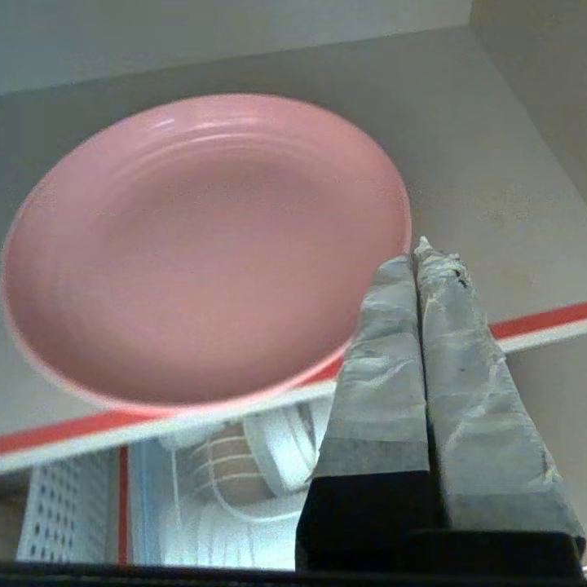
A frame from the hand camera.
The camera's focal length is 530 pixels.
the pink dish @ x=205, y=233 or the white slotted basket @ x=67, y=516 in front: The pink dish
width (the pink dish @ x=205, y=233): 198 mm
